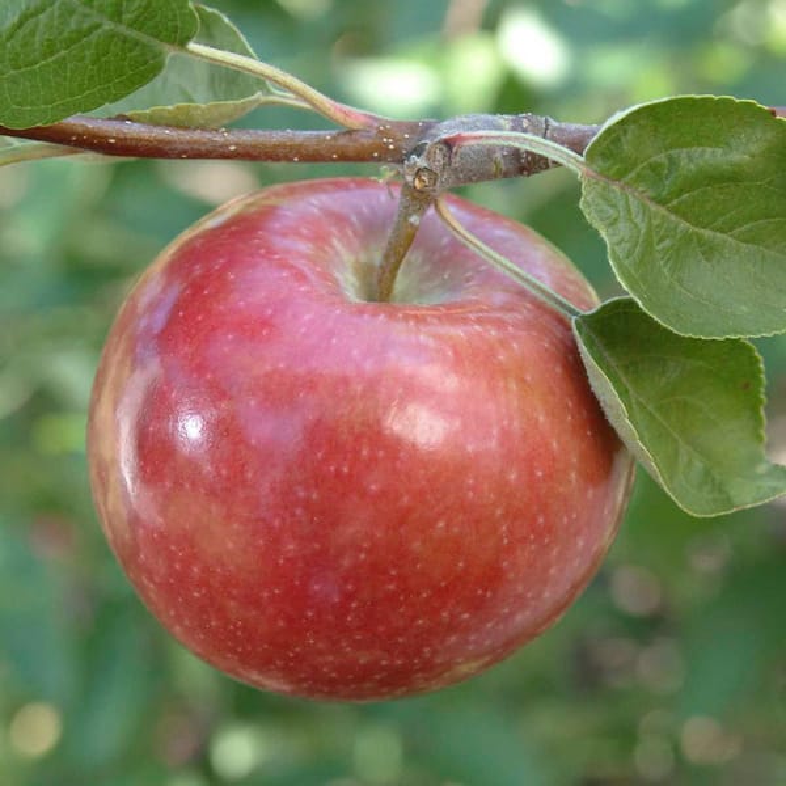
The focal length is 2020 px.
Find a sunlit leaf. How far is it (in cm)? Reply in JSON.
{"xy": [694, 212], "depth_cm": 28.1}
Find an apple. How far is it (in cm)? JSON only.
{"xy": [351, 447], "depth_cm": 28.2}
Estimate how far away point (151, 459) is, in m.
0.29
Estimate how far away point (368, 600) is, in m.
0.29
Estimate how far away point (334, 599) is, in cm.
29.0
